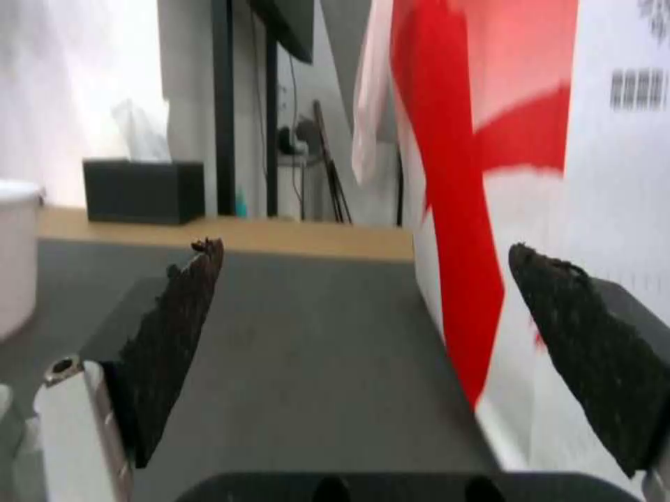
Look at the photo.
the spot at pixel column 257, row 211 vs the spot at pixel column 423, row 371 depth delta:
46.0 inches.
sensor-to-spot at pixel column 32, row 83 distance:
31.0 inches.
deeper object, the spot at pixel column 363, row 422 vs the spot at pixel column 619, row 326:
The spot at pixel column 363, row 422.
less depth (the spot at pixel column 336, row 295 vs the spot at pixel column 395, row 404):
The spot at pixel column 395, row 404.
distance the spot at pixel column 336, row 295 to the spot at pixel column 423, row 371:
6.4 inches.
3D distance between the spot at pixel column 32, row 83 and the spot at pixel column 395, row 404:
39.6 inches.
